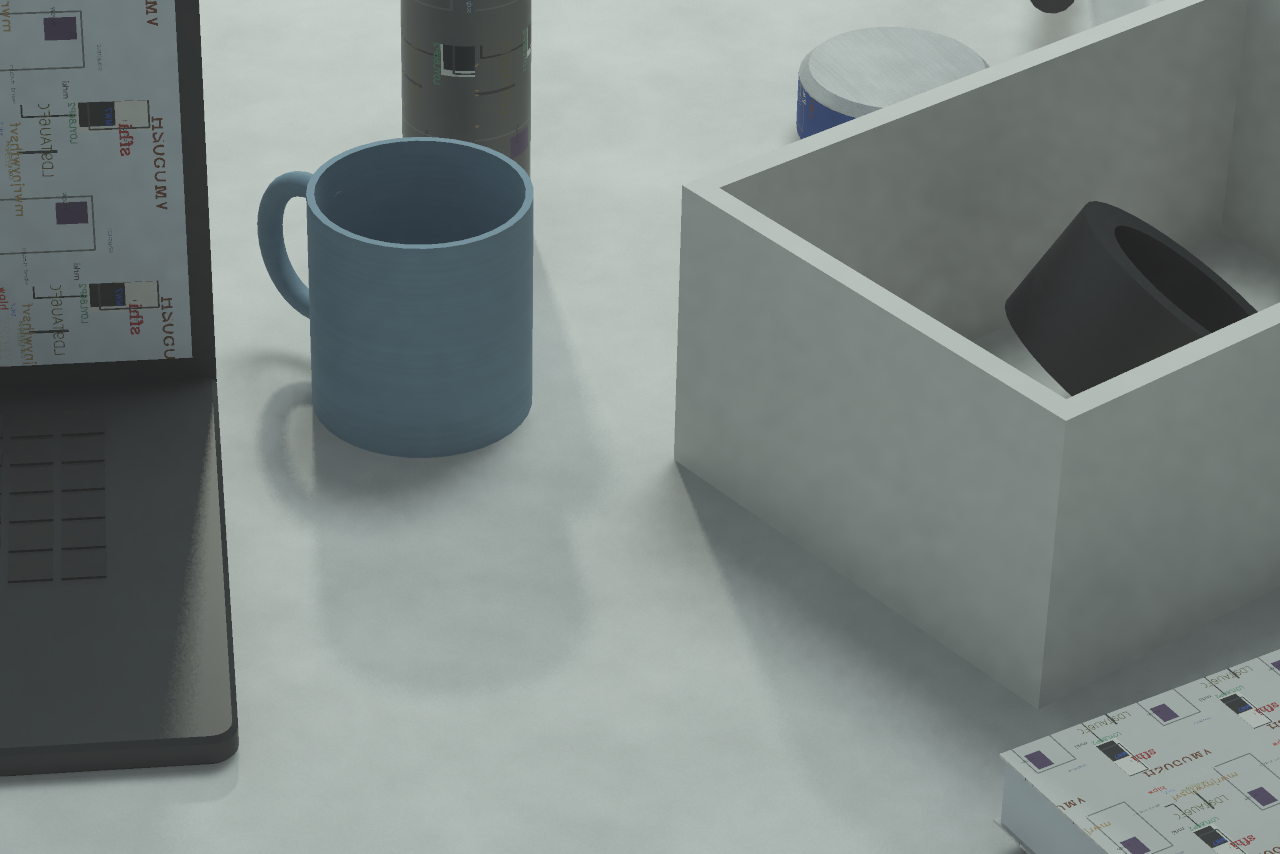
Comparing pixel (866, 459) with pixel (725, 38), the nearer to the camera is pixel (866, 459).
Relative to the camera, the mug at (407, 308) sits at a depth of 145 cm.
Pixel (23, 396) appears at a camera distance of 149 cm.
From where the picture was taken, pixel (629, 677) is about 137 cm away.
